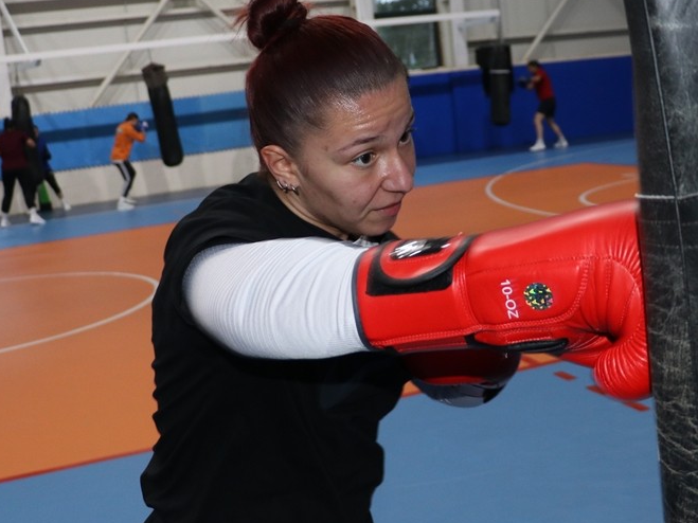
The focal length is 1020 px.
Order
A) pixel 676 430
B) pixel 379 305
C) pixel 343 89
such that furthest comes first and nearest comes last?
pixel 343 89
pixel 379 305
pixel 676 430

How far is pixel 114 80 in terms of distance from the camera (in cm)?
1660

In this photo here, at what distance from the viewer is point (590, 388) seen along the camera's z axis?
4.94 meters

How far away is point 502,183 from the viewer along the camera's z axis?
13.0 metres

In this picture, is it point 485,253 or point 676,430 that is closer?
point 676,430

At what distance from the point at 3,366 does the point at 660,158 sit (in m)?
6.23

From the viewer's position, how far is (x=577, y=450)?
4.15 meters

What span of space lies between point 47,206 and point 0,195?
74 cm

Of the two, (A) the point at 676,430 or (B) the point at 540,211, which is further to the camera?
(B) the point at 540,211

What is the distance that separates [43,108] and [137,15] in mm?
2094

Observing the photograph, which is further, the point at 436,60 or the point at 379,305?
the point at 436,60

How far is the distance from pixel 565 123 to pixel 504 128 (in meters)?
1.21

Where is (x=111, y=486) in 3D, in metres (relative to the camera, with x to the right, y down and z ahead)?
(-1.00, 0.95, 4.36)

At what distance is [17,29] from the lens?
15.9 meters

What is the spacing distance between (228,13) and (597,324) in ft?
53.9

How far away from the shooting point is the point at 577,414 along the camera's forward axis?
181 inches

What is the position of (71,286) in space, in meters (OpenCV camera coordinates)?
(-2.40, 0.22, 8.97)

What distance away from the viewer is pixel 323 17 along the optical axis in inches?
62.8

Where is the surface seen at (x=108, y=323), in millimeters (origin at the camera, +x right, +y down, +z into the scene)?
(-1695, 438, 7312)

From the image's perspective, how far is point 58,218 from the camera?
15.1 m

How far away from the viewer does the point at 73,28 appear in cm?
1633

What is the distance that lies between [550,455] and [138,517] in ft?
5.44

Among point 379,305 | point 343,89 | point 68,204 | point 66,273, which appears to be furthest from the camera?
point 68,204
